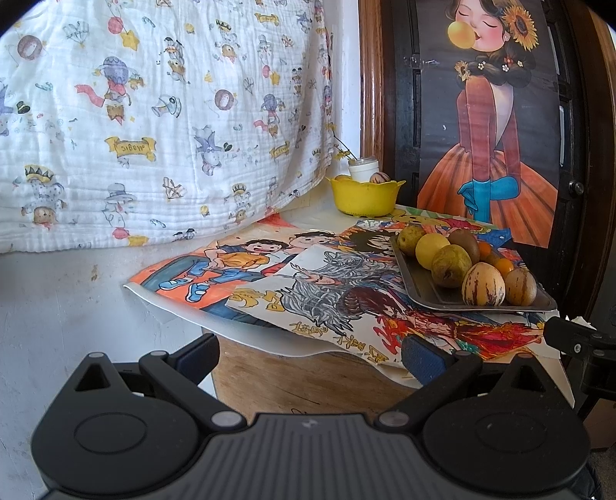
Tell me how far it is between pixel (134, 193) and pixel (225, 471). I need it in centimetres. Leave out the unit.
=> 33.7
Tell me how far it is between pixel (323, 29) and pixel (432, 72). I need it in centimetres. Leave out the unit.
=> 49.3
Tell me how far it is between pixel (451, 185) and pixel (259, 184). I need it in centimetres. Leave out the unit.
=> 79.0
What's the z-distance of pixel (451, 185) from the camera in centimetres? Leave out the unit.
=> 95.3
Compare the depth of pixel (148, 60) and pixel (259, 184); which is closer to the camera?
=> pixel (148, 60)
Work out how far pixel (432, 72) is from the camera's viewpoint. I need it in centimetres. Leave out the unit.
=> 82.3
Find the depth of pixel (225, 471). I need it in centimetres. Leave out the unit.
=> 4.2
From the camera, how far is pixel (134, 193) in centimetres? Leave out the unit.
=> 28.7
